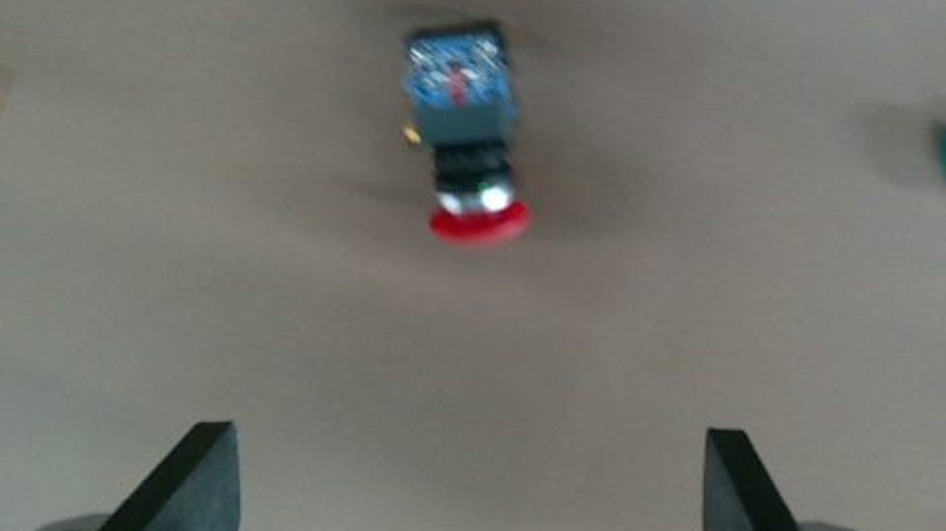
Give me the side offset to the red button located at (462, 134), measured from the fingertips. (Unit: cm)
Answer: left by 1.2 centimeters
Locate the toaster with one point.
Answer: toaster not found
